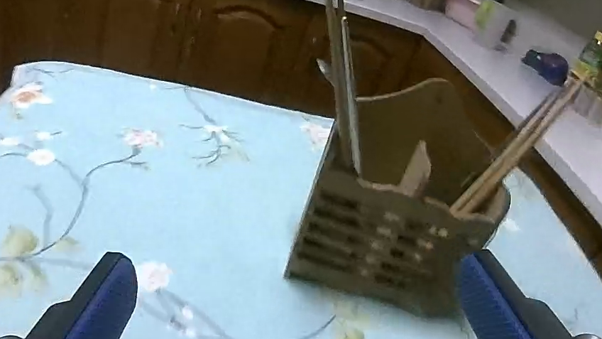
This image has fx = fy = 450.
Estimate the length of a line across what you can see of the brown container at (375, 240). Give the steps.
Actual span ≈ 20.2 cm
Edges: (376, 298), (449, 83)
Span in pixels = √((449 - 376)² + (298 - 83)²) = 227 px
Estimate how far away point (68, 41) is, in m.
1.283
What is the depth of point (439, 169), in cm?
39.5
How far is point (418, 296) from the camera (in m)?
0.375
